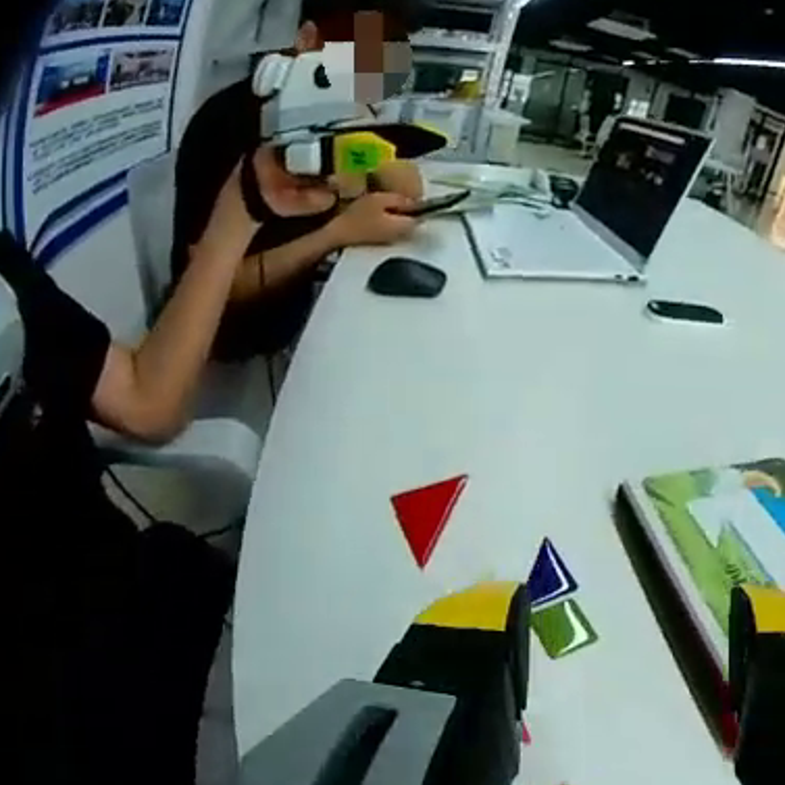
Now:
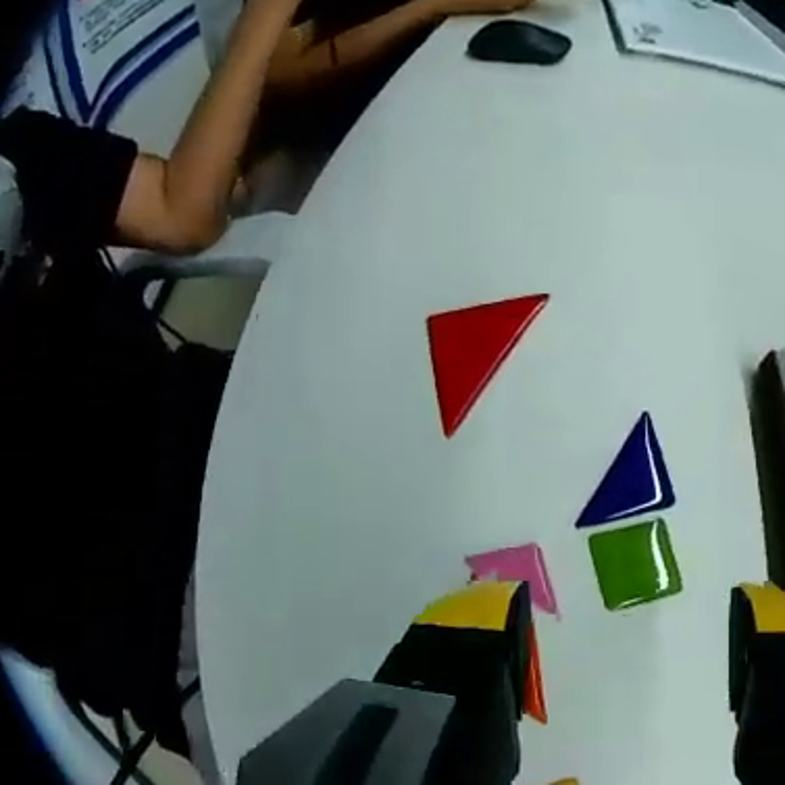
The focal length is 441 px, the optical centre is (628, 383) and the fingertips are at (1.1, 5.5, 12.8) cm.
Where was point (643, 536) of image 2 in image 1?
[560, 610]
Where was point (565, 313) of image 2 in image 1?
[483, 482]
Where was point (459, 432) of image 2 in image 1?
[428, 565]
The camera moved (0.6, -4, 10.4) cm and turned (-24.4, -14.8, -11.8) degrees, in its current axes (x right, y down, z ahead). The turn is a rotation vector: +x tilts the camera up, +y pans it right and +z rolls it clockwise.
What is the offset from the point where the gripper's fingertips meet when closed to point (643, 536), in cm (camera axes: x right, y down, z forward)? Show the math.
Same point in image 1: (560, 610)
Lens distortion: too large to triangulate
Depth: about 16.9 cm
Right of the camera: about 0.6 cm
Down from the camera: about 6.1 cm
Offset = (right, down, depth) - fingertips = (0.6, 6.1, 16.9) - (1.1, 5.5, 12.8) = (-0.5, 0.6, 4.1) cm
Would closing now pinch that exact spot? no
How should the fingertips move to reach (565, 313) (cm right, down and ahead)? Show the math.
Same point in image 1: (483, 482)
Lens distortion: too large to triangulate
Depth: about 20.8 cm
Right of the camera = (x - centre x) * depth / focal length = (565 - 628) * 20.8 / 441 = -3.0 cm
Down from the camera = (y - centre y) * depth / focal length = (313 - 383) * 20.8 / 441 = -3.3 cm
Offset = (right, down, depth) - fingertips = (-3.0, -3.3, 20.8) - (1.1, 5.5, 12.8) = (-4.1, -8.8, 8.0) cm
Would closing now pinch that exact spot? no
